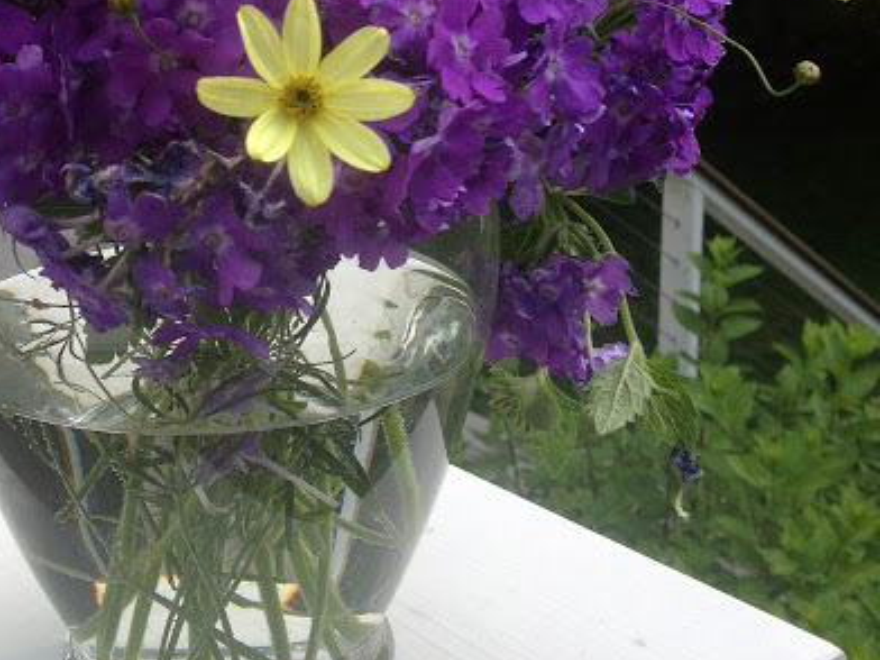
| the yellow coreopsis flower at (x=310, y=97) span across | 4 centimeters |
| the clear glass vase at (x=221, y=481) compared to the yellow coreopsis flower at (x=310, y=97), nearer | the yellow coreopsis flower |
